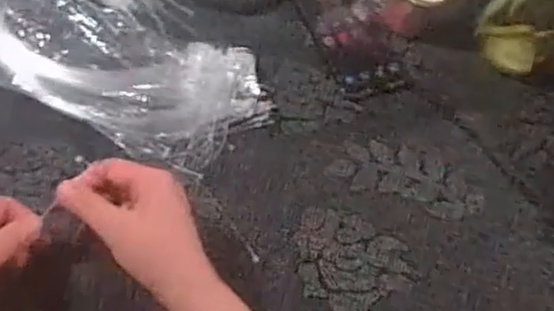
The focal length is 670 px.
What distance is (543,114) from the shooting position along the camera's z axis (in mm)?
702

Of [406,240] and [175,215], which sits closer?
[175,215]

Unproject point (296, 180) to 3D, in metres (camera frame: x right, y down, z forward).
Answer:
(0.017, 0.022, 0.609)

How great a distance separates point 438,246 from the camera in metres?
0.609

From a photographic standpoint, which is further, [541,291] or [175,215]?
[541,291]

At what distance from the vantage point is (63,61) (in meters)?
0.612

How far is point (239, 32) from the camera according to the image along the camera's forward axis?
0.679 m

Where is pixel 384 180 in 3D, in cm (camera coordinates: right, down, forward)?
(9.8, 2.2, 62.9)

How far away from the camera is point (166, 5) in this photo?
26.67 inches

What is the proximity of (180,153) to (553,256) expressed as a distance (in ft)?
1.143

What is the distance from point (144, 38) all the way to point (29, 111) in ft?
0.447

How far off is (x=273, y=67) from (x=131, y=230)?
258 mm

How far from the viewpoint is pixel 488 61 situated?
2.331 feet

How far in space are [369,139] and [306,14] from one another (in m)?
0.156

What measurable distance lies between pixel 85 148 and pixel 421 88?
338mm

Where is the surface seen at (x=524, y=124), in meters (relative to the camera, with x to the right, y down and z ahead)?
(0.249, -0.034, 0.693)

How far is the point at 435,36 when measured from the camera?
71.2 centimetres

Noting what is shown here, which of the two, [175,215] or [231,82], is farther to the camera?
[231,82]

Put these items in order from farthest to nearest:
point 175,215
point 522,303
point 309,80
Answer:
1. point 309,80
2. point 522,303
3. point 175,215

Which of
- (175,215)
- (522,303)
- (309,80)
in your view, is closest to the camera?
(175,215)

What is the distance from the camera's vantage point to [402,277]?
23.17 inches

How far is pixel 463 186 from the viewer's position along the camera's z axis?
2.123 ft

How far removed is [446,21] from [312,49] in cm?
14.8
